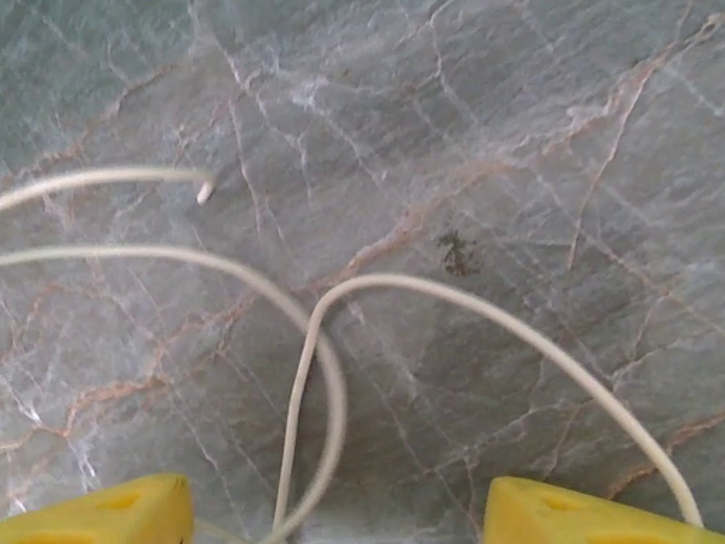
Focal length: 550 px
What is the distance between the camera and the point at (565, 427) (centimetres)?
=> 8.9
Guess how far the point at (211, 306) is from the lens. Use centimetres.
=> 10.8
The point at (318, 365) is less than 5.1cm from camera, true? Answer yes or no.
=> No
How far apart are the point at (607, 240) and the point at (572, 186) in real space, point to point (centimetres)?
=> 1.0
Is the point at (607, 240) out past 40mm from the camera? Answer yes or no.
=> Yes
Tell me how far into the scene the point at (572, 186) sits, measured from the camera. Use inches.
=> 3.5
